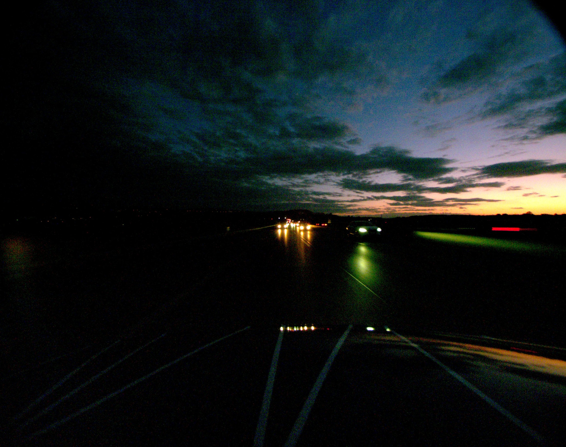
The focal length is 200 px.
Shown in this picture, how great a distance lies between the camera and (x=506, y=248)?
28.2ft

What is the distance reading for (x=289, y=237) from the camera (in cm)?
2348

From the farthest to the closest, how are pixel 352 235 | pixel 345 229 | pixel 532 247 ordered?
pixel 345 229
pixel 352 235
pixel 532 247

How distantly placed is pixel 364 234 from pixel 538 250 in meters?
11.8

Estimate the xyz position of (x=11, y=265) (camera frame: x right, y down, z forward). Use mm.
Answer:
(-8145, 1182, 5947)

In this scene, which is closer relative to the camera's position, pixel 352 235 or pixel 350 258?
pixel 350 258

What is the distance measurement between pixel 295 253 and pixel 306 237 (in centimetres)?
1199

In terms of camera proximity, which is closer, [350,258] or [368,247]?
[350,258]

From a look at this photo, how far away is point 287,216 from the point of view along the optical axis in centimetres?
6568

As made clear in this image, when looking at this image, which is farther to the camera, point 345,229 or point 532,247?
point 345,229

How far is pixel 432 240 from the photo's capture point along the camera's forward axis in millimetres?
12849

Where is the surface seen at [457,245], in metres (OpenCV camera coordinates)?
(9.52, 1.08, 10.90)

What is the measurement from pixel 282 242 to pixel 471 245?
12.2 m

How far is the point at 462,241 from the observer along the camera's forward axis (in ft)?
35.2

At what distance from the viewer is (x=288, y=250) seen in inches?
482

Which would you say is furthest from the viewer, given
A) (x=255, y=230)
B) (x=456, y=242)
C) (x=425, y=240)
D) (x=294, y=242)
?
(x=255, y=230)

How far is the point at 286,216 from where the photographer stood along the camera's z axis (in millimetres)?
63257

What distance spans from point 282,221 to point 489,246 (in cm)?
5221

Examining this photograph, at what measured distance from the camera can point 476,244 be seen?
32.6ft

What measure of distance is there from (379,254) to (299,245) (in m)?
6.18

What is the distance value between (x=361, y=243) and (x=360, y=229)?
5091 mm

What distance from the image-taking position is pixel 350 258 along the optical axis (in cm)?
913

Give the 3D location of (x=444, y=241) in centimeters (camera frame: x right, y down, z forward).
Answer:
(959, 93, 1187)
